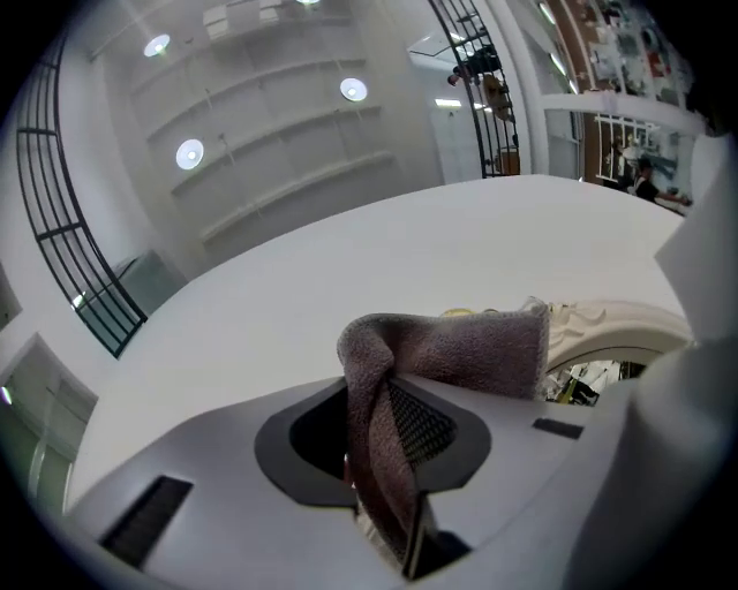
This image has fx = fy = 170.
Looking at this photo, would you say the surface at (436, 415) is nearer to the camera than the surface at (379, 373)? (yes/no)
yes
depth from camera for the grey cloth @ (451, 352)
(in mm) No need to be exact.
100 mm
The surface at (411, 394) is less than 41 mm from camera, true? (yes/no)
no
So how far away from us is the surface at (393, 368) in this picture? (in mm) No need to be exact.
94 mm
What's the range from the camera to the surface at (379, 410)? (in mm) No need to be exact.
90 mm
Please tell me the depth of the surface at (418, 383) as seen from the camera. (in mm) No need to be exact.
86 mm
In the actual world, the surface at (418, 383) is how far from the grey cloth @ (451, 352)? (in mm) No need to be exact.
31 mm
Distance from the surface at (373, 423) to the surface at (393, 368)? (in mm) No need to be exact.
37 mm
